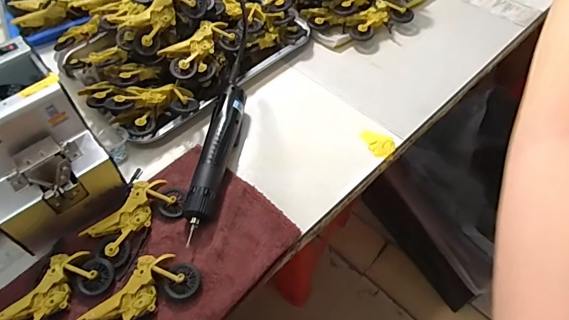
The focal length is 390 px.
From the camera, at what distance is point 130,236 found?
0.428 m

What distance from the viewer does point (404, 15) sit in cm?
64.7

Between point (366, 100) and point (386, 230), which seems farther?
point (386, 230)

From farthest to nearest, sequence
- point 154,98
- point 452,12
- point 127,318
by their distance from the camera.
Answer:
1. point 452,12
2. point 154,98
3. point 127,318

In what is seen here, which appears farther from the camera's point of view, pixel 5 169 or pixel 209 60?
pixel 209 60

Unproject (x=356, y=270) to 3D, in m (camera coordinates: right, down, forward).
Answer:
(0.214, 0.329, 1.196)

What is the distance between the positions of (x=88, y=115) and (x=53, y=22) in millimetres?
201

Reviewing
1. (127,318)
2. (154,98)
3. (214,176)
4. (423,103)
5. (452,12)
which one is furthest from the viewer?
(452,12)

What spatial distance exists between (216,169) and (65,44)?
14.53 inches

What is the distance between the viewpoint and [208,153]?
0.470 metres

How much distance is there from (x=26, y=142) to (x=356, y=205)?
1.024 meters

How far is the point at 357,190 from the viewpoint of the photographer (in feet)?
1.626

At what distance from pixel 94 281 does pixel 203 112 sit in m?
0.253

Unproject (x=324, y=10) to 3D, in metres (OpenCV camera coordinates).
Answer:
(0.066, -0.252, 0.655)

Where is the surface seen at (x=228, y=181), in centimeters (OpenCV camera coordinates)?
(-6.9, 2.6, 47.7)

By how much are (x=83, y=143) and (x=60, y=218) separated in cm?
8.6

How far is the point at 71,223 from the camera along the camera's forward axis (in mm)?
435

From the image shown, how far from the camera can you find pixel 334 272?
1207 millimetres

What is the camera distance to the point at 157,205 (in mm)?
456

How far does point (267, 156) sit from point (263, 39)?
334 millimetres

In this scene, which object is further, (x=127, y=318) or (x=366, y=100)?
(x=366, y=100)

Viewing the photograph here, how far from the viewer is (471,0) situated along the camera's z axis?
69.9 cm

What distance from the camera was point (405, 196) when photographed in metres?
1.022
